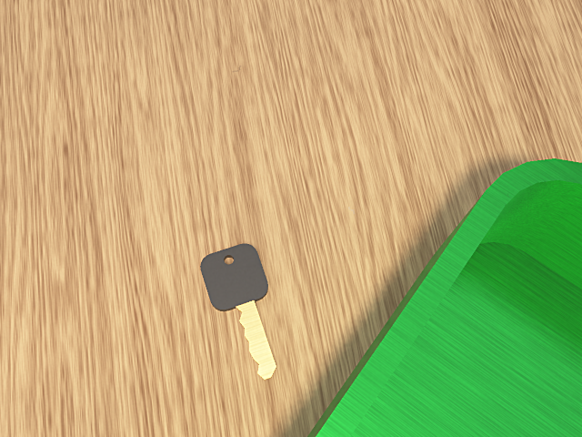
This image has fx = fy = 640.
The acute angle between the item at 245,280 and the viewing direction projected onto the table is 23°.
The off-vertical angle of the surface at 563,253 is 0°.
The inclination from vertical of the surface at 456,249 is 90°.
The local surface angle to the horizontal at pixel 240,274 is 0°.
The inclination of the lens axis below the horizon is 70°.
